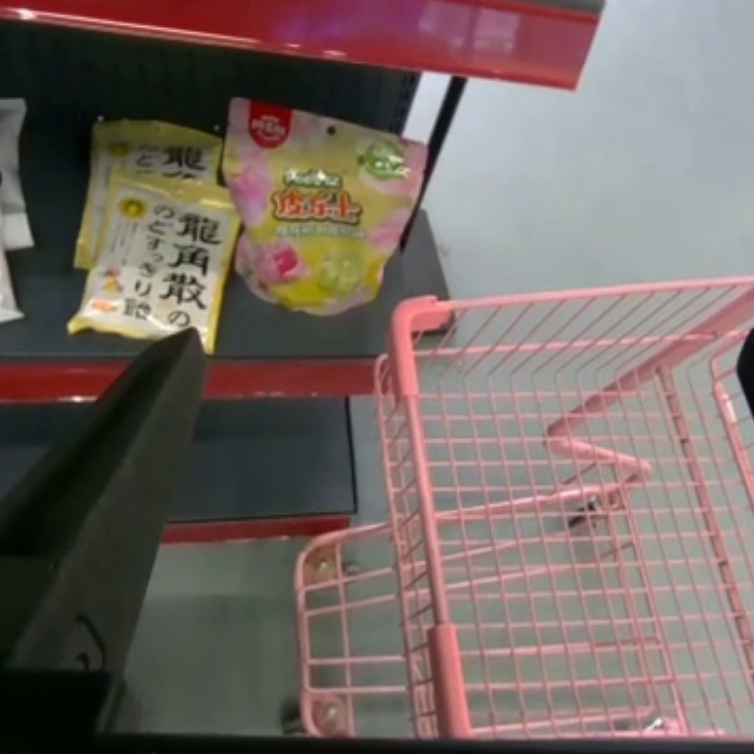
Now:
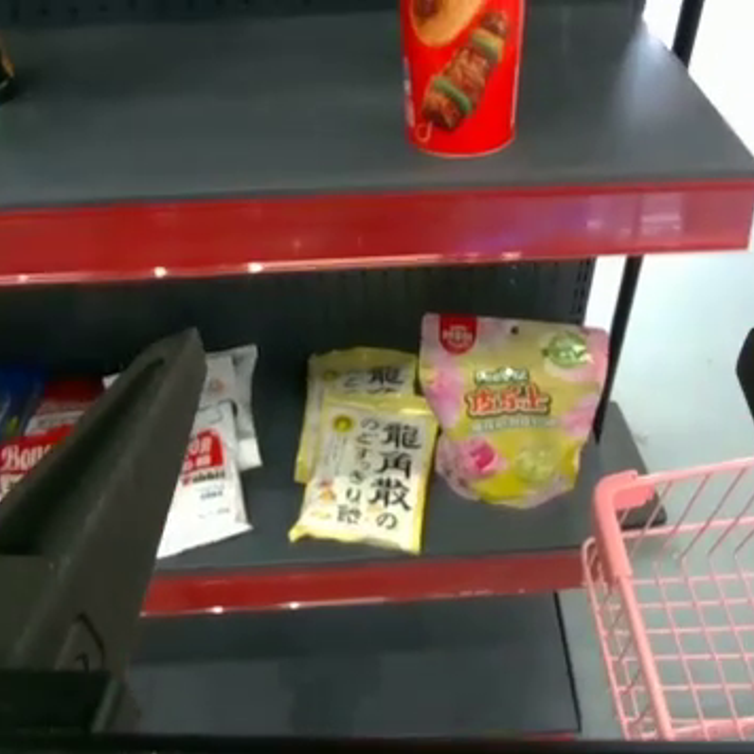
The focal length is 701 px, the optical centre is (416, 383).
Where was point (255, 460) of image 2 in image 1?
[25, 239]
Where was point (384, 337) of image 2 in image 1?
[185, 112]
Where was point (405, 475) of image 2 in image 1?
[201, 272]
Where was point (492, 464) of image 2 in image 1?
[295, 270]
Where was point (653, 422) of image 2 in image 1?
[458, 233]
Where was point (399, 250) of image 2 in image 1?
[204, 23]
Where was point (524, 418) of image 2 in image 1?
[332, 226]
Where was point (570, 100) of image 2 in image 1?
out of view
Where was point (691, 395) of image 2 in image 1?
[496, 213]
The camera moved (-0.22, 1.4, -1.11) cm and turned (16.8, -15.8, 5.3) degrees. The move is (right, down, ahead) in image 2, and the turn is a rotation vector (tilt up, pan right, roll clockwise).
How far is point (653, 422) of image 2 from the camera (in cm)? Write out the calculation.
Match in image 1: (458, 233)
Lens distortion: small
Without the rotation = (458, 233) rotated by (-16.8, 15.8, -5.3) degrees = (653, 427)
Shift in y = 427 - 422 = 5 px, too small to triangulate
Estimated depth ≈ 146.6 cm
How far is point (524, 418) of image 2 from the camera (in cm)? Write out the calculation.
Match in image 1: (332, 226)
Lens distortion: small
Without the rotation = (332, 226) rotated by (-16.8, 15.8, -5.3) degrees = (523, 434)
Shift in y = 434 - 418 = 16 px
Pixels from centre = 434 - 383 = 51 px
Depth = (focal length * move down - pixels from centre * move ahead) / shift = (701 * 1.4 - 51 * (-1.11)) / 16 = (981.4 - (-56.61)) / 16 = 1038.01 / 16 = 64.9 cm
